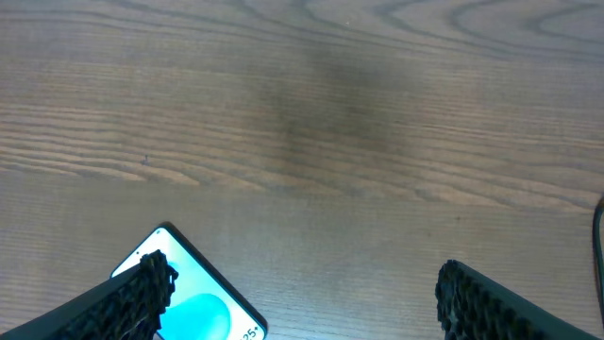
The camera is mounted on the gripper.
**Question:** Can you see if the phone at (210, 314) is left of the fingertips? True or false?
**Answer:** True.

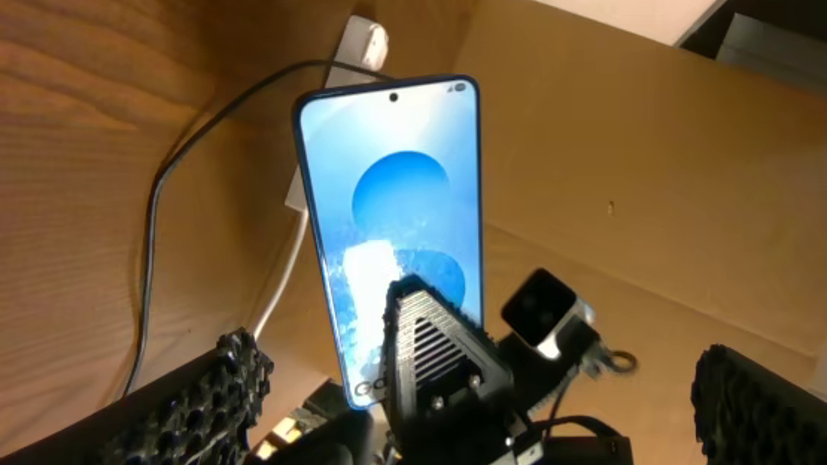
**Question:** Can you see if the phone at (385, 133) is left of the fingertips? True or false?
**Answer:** True.

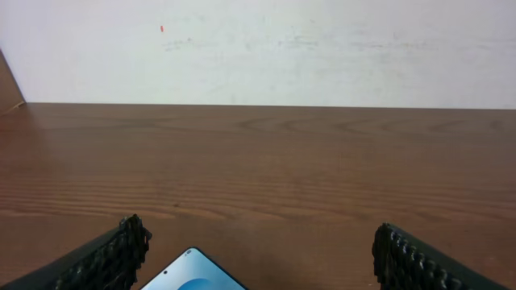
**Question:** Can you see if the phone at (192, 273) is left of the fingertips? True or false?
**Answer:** True.

